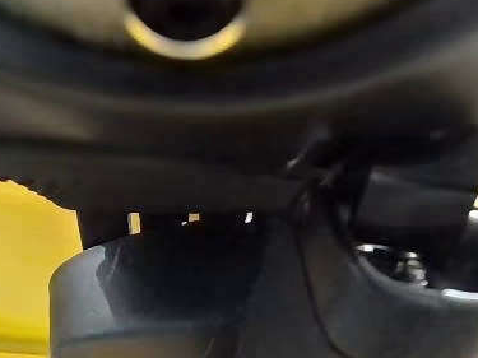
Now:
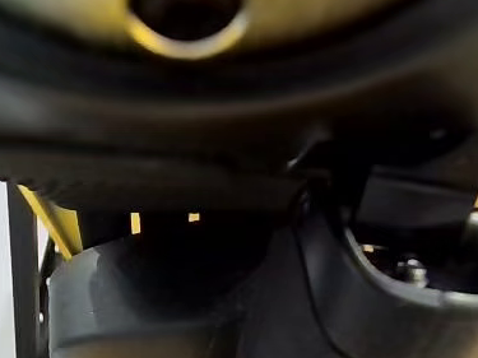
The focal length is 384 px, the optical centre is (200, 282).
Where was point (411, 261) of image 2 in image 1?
on the gripper
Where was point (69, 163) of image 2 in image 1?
on the gripper
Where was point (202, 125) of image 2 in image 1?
on the gripper
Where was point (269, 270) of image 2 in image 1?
on the gripper
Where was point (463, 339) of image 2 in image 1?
on the gripper
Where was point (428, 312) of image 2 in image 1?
on the gripper
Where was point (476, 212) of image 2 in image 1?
on the gripper
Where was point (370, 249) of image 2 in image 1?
on the gripper
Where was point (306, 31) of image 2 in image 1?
on the gripper
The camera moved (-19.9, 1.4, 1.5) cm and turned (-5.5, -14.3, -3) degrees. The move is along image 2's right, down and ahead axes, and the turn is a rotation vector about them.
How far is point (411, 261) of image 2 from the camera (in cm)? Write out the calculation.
Match in image 1: it moves with the camera, so can't triangulate
Estimated depth ~ 6.9 cm
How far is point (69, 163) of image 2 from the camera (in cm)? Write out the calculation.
Match in image 1: it moves with the camera, so can't triangulate
Estimated depth ~ 6.2 cm
